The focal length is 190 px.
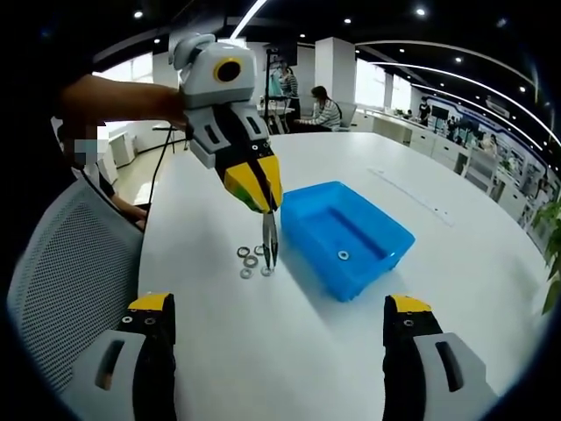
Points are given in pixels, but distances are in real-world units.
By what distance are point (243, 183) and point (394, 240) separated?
8.21 inches

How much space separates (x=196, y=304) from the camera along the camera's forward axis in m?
0.178

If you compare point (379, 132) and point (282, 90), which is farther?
point (379, 132)

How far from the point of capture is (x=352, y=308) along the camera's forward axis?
0.585ft

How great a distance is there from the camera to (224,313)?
174 mm

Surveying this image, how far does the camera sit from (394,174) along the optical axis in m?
0.480

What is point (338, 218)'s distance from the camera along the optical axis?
11.83 inches

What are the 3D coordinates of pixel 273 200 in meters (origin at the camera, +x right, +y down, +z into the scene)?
(-0.006, -0.012, 0.157)

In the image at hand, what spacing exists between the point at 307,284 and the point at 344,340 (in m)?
0.081

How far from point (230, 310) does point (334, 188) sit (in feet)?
0.802

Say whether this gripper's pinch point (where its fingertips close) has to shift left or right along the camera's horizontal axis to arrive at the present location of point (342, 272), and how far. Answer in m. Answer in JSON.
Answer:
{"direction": "right", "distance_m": 0.055}

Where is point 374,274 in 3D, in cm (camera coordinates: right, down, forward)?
(9.0, 5.7, 15.6)

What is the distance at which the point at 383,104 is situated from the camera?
4239mm

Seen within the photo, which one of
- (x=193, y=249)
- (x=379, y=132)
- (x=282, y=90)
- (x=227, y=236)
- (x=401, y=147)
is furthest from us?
(x=379, y=132)

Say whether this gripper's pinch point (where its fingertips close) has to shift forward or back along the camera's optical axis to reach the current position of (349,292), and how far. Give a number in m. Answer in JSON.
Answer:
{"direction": "forward", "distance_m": 0.041}

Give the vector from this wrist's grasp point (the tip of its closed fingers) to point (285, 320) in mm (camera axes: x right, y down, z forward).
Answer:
(0, 48, 45)

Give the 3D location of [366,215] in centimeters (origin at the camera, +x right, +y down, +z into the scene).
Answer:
(12.9, 0.1, 26.0)

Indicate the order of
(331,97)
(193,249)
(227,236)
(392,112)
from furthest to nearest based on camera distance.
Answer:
(392,112) > (331,97) > (227,236) > (193,249)

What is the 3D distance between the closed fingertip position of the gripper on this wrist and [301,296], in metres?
0.077

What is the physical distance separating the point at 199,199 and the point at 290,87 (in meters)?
2.028

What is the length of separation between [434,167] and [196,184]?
0.926m

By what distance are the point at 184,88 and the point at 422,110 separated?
5.588 metres

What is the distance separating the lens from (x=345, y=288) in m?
0.167

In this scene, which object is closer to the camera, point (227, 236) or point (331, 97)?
point (227, 236)

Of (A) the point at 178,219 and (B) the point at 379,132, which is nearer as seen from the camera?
(A) the point at 178,219

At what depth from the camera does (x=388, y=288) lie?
0.635 ft

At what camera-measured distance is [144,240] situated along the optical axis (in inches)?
9.90
